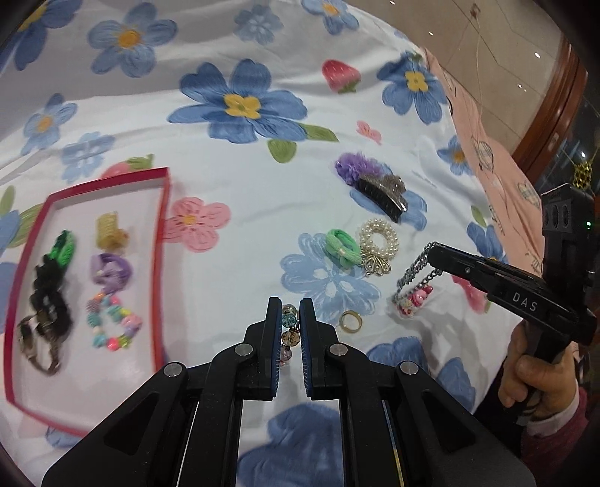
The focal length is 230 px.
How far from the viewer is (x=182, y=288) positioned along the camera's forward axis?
194mm

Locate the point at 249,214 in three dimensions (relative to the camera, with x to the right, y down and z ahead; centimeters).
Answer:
(-4.5, -3.7, 26.3)

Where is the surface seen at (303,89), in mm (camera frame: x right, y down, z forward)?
(34, -376, 461)

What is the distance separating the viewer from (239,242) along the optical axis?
238mm

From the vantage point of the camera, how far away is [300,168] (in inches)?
13.28

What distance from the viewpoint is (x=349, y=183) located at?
355mm

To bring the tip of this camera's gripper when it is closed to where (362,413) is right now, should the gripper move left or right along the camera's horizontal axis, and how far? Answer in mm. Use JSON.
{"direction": "right", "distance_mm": 20}

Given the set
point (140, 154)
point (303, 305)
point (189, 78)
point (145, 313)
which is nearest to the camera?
point (303, 305)

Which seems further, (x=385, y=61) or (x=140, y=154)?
(x=385, y=61)

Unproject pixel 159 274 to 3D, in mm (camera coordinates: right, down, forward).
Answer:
(-118, 26, 186)

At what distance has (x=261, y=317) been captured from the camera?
19.7cm

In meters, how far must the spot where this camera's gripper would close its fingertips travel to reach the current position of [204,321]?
0.093

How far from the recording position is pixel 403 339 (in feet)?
0.608

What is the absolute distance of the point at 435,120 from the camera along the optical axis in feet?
1.660

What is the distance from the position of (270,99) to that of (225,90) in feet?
0.329

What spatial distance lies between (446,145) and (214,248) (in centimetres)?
65.3

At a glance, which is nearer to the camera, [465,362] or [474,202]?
[465,362]

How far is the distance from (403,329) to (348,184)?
0.237m

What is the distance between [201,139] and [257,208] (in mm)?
166

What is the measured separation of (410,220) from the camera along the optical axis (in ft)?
1.073

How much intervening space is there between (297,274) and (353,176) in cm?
20.5

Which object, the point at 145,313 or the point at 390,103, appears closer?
the point at 145,313

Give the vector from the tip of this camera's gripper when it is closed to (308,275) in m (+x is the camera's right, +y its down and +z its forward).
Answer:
(0.019, -0.005, 0.104)

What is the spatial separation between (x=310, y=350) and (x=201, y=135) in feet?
1.175

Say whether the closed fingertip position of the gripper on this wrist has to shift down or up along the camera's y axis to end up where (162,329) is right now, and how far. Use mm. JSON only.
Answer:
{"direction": "down", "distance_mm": 35}

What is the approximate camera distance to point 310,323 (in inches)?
3.73

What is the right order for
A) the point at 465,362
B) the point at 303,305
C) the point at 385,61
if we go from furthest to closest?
the point at 385,61 → the point at 465,362 → the point at 303,305
